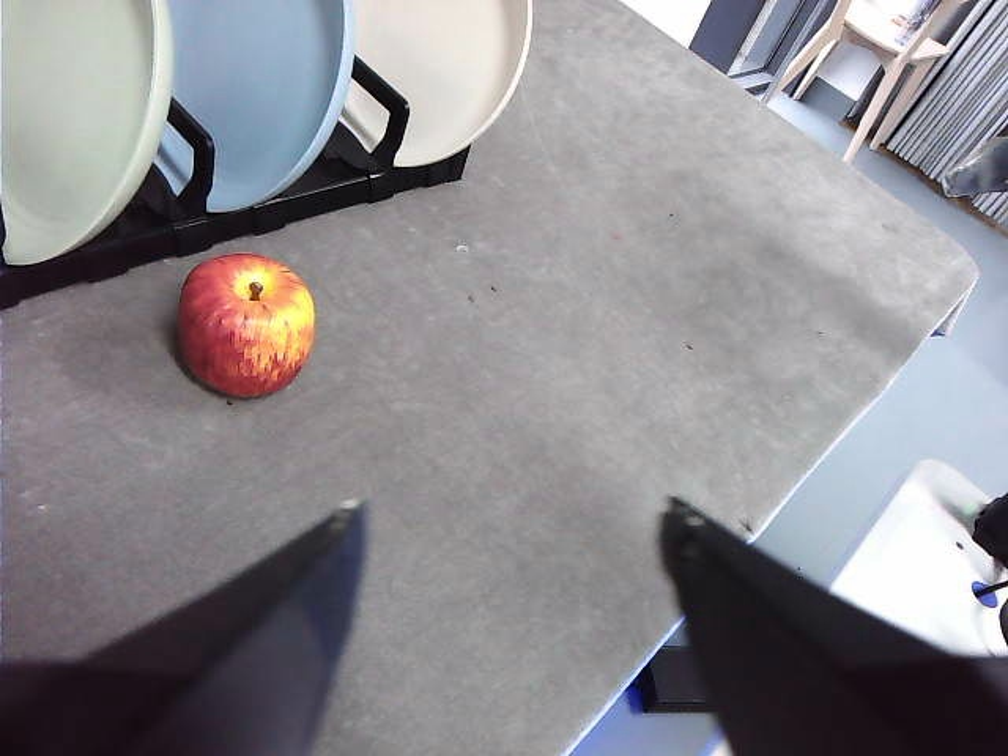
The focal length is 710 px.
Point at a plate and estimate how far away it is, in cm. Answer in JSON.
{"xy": [263, 66], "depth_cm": 46.7}
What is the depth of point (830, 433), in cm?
56.5
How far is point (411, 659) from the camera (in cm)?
34.8
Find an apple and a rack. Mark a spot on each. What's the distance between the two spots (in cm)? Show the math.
Apple: pixel (246, 307), depth ≈ 37.7 cm
Rack: pixel (166, 224), depth ≈ 45.6 cm
Gap in the image plane ≈ 10.1 cm
Depth gap = 45.6 - 37.7 = 7.9 cm
Total distance = √(gap in the image plane² + depth gap²) = √(10.1² + 7.9²) = 12.8 cm
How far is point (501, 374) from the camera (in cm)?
48.7
